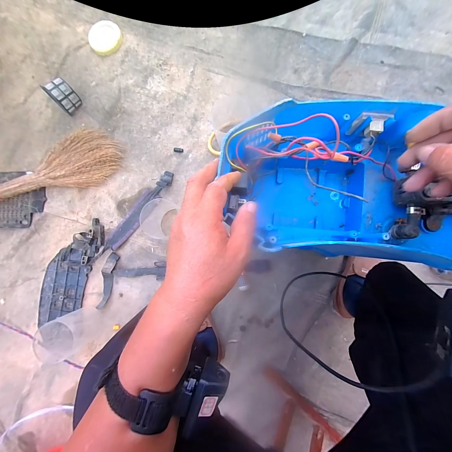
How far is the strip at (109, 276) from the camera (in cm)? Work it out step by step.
Endpoints: (113, 251), (99, 309)
True size ≈ 20.9 cm
Size in pixels = √((113 − 99)² + (309 − 251)²) = 60 px
Focal length ≈ 210 px
Distance from the camera = focal length × true size ÷ size in pixels = 210 × 20.9 ÷ 60 = 73.2 cm
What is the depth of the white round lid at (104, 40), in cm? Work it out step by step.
Endpoints: (104, 20), (104, 56)
True size ≈ 14.0 cm
Size in pixels = 56 − 20 = 36 px
Distance from the camera = focal length × true size ÷ size in pixels = 210 × 14.0 ÷ 36 = 81.7 cm
